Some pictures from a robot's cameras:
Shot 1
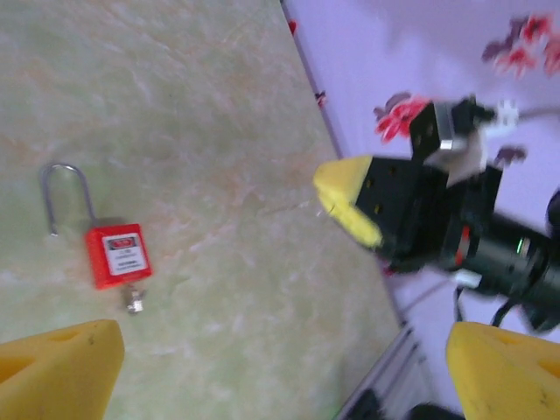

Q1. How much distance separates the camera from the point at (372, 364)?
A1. It's roughly 52.0 cm from the lens.

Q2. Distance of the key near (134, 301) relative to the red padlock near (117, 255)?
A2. I get 4.4 cm.

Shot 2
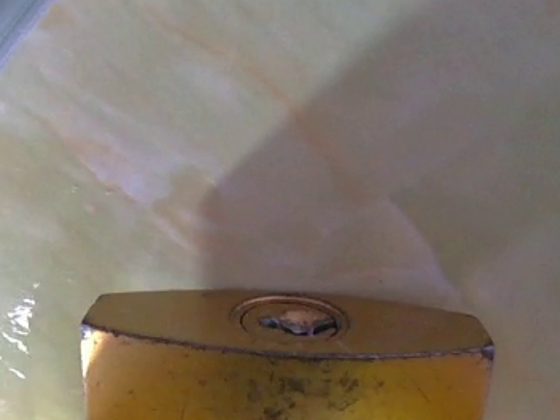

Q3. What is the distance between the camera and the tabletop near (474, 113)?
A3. Roughly 7.6 cm.

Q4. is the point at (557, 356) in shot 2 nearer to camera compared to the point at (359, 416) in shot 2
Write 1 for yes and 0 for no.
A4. 0

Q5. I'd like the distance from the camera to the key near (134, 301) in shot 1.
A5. About 27.8 cm from the camera.

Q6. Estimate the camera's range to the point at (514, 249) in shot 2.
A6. 8.1 cm from the camera.

